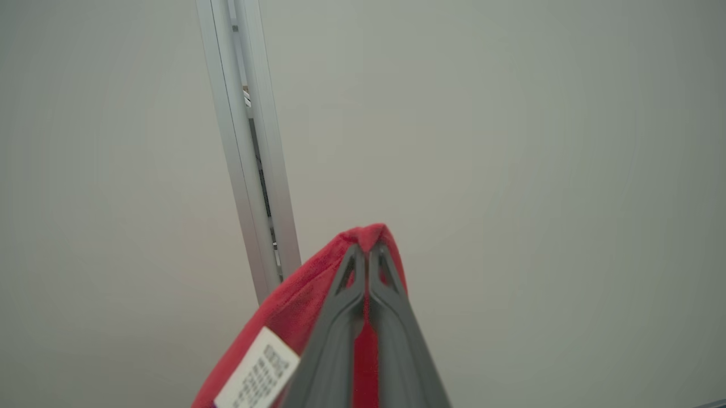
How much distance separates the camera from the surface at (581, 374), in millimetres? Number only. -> 464
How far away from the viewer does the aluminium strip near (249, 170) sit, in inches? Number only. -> 14.6
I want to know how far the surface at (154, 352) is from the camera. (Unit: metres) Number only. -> 0.420
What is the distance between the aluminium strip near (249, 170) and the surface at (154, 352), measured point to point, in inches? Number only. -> 12.6
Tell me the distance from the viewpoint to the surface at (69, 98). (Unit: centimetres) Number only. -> 33.3
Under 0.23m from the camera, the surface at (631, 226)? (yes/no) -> No
